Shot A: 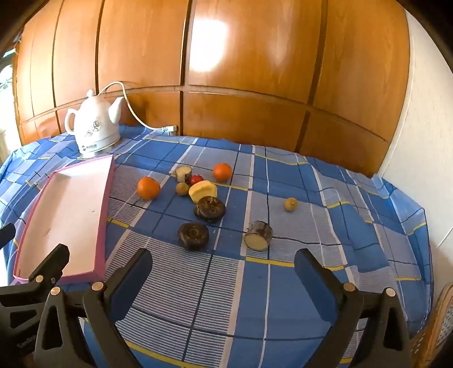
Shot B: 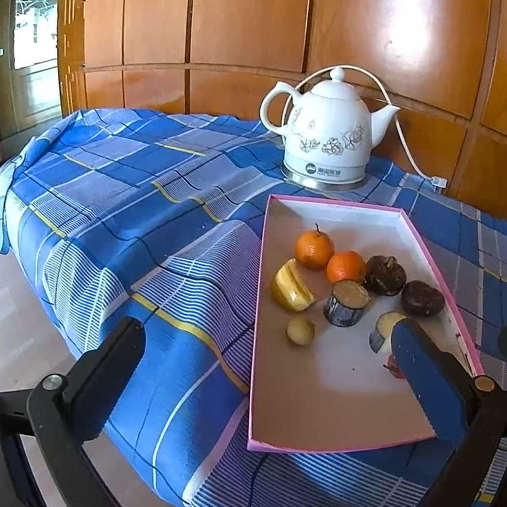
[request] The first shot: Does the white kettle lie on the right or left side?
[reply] left
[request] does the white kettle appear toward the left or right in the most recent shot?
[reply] right
